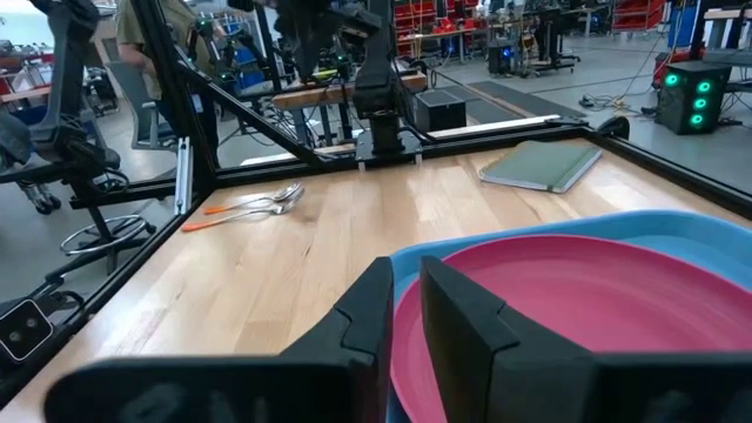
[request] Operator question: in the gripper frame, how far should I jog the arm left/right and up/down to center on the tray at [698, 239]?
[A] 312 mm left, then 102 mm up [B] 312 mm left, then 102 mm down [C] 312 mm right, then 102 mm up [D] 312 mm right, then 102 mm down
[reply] D
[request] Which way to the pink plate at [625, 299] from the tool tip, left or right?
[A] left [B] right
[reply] B
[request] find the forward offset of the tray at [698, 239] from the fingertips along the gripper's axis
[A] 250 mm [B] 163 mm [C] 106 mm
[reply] A
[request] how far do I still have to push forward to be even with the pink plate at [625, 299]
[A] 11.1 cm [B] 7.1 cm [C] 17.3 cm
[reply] C
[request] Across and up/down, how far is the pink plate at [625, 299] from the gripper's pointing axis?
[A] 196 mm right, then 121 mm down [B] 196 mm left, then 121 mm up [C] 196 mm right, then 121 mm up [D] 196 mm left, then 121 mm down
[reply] A
